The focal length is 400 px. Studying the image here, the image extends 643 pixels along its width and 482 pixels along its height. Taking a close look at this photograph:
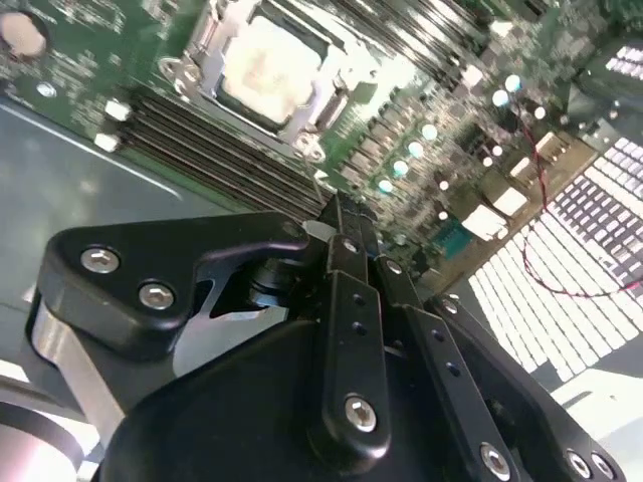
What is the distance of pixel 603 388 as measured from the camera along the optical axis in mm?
155

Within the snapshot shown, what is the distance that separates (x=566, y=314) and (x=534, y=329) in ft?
0.054

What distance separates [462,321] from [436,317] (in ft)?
0.050

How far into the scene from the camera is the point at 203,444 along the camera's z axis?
0.054 meters

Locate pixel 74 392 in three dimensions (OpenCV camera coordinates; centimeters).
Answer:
(-4.4, 2.7, 7.0)

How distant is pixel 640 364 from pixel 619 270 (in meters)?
0.041

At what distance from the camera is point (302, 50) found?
201 mm

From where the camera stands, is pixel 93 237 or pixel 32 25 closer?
pixel 93 237

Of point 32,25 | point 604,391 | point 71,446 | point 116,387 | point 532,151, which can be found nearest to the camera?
point 116,387

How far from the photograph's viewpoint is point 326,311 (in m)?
0.086

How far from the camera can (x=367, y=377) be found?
0.070m

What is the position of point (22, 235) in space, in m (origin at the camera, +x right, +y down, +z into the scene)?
(-0.201, -0.003, 0.266)

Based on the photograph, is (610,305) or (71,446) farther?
(71,446)

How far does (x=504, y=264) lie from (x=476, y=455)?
18.7 centimetres

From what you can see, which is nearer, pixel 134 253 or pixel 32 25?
pixel 134 253

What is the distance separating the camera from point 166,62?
20.9 centimetres

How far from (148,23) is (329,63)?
93mm

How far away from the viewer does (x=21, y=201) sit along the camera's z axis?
9.75 inches

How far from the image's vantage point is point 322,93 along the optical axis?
214mm

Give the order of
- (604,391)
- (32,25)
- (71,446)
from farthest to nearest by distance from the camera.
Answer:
(71,446) → (32,25) → (604,391)

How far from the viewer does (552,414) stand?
8.7 cm

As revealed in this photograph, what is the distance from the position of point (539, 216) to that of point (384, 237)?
95 millimetres

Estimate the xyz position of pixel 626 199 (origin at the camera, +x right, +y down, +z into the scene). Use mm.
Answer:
(142, -18, 182)
